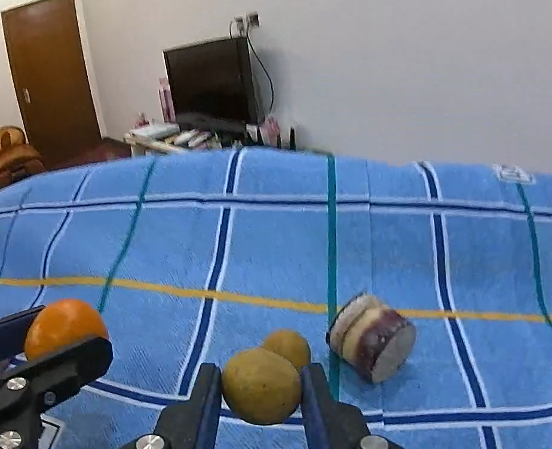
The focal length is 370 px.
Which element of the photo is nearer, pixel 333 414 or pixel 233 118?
pixel 333 414

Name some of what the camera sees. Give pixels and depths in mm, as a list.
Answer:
- layered cake slice [370, 345]: 158 mm
- yellow-brown round fruit [261, 385]: 102 mm

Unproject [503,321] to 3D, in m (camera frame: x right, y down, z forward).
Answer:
(0.145, 0.055, 0.194)

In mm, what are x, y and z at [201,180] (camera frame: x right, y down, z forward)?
(-59, -36, 290)

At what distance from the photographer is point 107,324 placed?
212mm

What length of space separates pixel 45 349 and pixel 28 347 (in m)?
0.01

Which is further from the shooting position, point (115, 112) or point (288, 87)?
point (115, 112)

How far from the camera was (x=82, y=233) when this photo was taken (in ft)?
0.91

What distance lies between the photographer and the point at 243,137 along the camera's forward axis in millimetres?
1674

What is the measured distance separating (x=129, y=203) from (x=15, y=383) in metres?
0.22

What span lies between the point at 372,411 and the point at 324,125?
1.46 m

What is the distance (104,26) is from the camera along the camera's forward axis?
9.567ft

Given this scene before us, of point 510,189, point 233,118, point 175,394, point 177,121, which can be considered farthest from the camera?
point 177,121

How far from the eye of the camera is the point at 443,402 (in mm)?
149

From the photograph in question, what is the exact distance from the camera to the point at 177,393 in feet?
0.56

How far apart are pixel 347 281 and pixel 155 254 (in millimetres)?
137

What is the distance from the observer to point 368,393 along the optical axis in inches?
6.39

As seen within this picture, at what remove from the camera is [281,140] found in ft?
4.93
